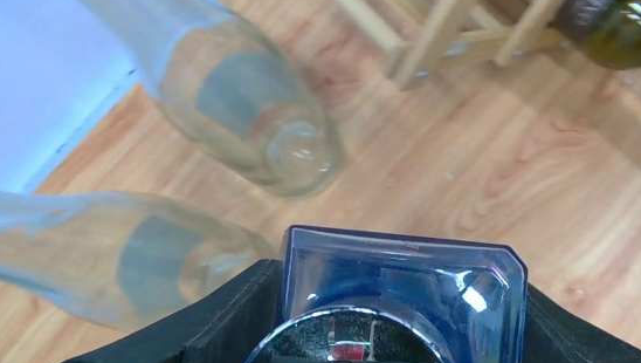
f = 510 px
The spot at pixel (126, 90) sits 20.6 inches from the camera.
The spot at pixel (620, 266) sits 13.7 inches from the camera.
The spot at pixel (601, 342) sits 3.2 inches from the camera.
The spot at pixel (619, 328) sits 13.3 inches from the camera.
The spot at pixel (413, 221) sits 16.0 inches from the camera.
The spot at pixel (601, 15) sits 11.9 inches from the camera.
